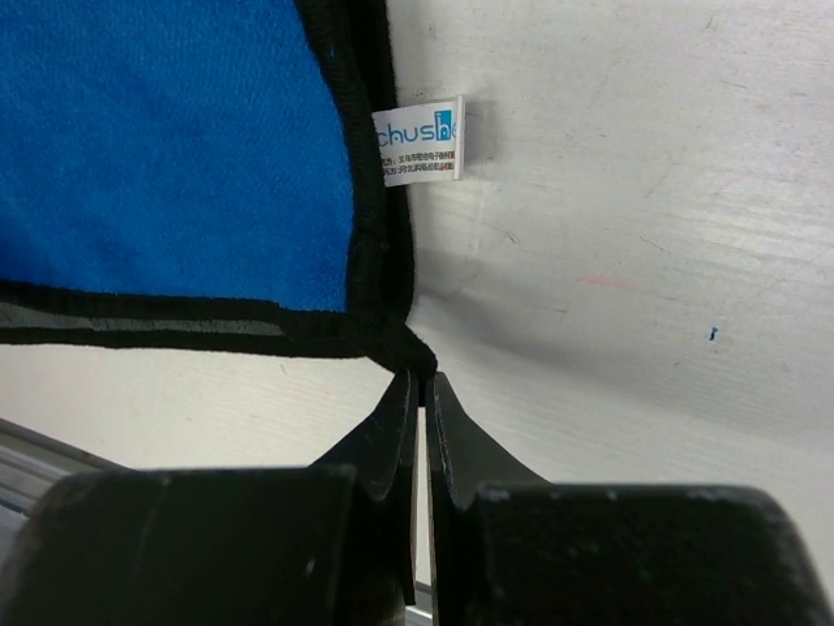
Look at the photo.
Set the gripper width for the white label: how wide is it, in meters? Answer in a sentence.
To fit around the white label, the fingers should spread 0.024m.

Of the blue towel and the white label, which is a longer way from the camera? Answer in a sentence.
Comparing how far the blue towel and the white label are from the camera, the farther is the blue towel.

